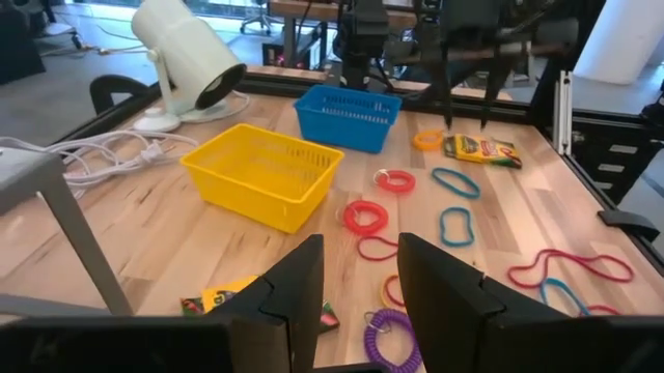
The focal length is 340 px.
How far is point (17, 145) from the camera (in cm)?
39.4
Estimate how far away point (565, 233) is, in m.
0.394
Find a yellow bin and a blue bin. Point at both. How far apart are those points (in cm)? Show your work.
Yellow bin: pixel (261, 171), depth: about 44.9 cm
Blue bin: pixel (347, 117), depth: about 49.1 cm
Gap in the image plane: about 14.1 cm
Depth gap = 49.1 - 44.9 = 4.2 cm
Distance = sqrt(gap in the image plane^2 + depth gap^2) = sqrt(14.1^2 + 4.2^2) = 14.7 cm
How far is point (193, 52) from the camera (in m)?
0.497
